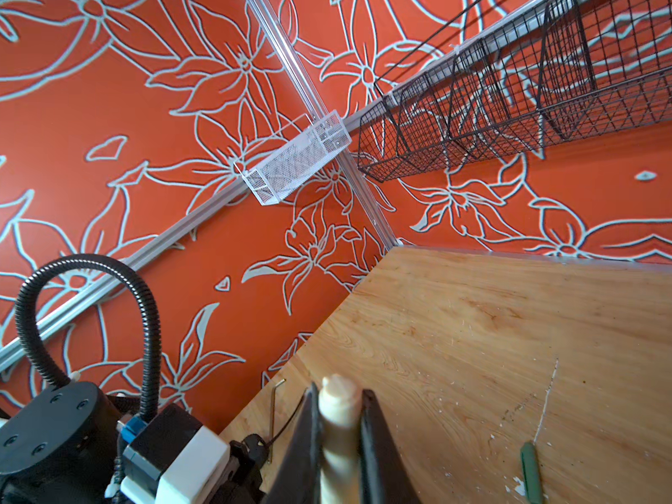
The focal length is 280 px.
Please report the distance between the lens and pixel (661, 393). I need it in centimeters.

Around 31.7 cm

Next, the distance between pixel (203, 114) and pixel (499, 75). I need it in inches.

Around 25.2 in

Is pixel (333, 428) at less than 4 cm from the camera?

No

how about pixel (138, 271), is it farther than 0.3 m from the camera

Yes

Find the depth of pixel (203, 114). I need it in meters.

Around 0.691 m

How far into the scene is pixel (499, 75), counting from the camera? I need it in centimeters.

Around 43.8 cm

